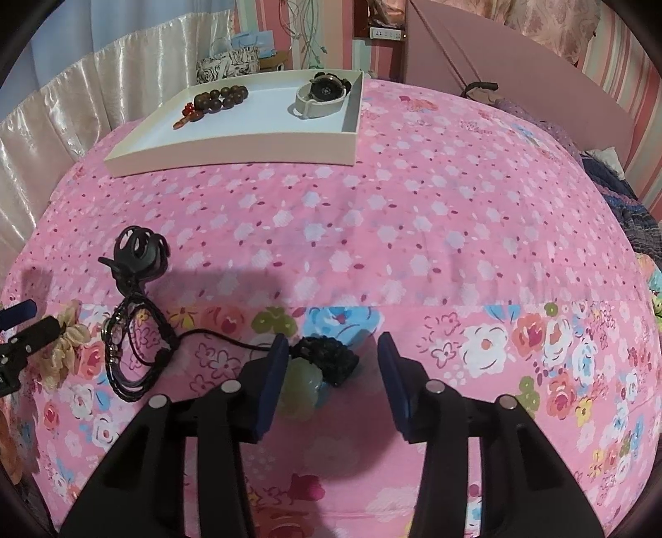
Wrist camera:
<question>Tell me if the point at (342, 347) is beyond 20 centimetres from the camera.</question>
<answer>nope</answer>
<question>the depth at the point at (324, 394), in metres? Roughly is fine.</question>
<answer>0.12 metres</answer>
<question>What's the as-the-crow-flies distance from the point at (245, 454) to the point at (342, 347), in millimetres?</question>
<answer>79 millimetres</answer>
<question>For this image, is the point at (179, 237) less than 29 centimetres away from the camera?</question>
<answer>yep</answer>
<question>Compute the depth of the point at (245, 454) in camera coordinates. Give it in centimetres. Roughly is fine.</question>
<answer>10 centimetres</answer>
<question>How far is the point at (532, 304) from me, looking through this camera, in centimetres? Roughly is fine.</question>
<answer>14 centimetres</answer>
